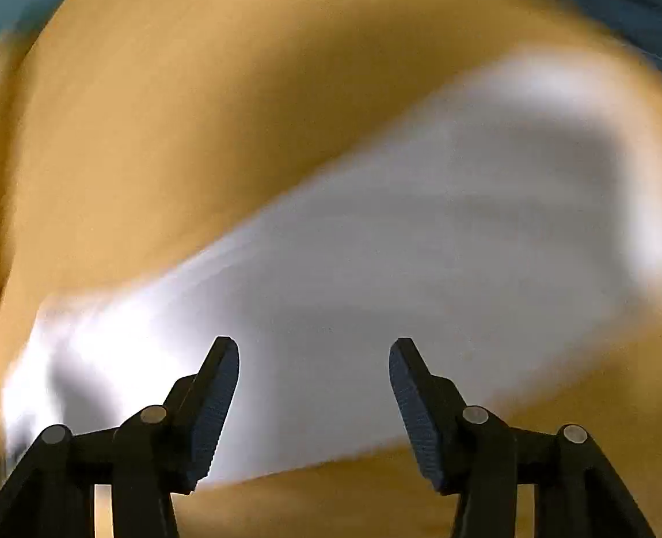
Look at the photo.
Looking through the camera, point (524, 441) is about 0.073 m away.
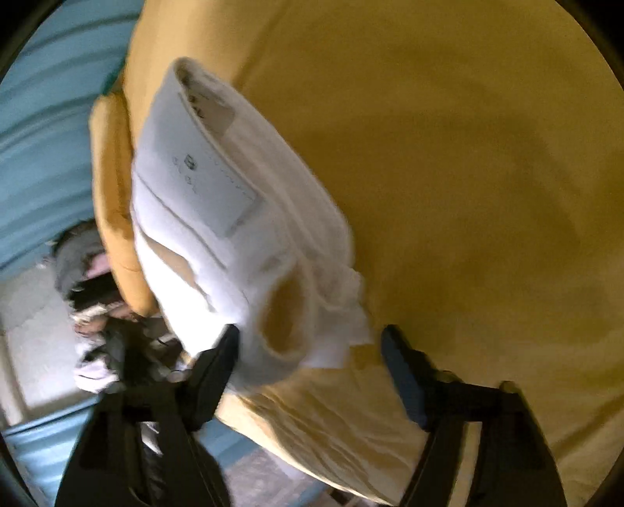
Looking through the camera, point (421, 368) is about 0.083 m away.
